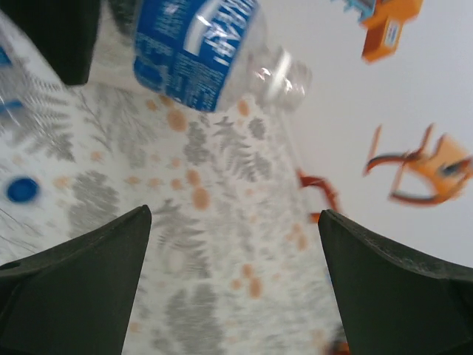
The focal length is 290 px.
**Question:** Would a stick that only spans the distance from the camera to the bottle at pixel (196, 48) be long enough to touch the cap at pixel (22, 189) from the camera? Return JSON.
**Answer:** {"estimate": "no"}

**Question:** If the bottle at pixel (196, 48) started tipping sideways toward the cap at pixel (22, 189), which side of the bottle at pixel (196, 48), left or right as the camera sees it, would need a brace? Return JSON.
**Answer:** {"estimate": "left"}

**Question:** Reading the photo row by row from the bottom, which of the bottle at pixel (196, 48) or the cap at pixel (22, 189) would you reach first? Return JSON.
**Answer:** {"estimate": "the cap"}

**Question:** The cap at pixel (22, 189) lands on which side, right or left, if the image is flipped side-to-side? Return JSON.
**Answer:** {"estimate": "right"}

